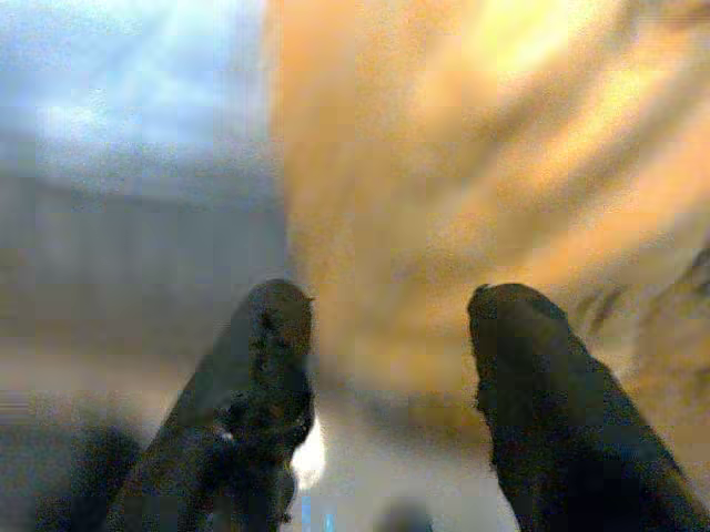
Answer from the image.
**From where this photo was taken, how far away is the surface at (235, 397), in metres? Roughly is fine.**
0.06

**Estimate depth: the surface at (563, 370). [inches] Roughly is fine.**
3

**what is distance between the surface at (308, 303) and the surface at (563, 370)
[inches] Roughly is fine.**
2

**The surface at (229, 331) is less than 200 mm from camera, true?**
Yep.

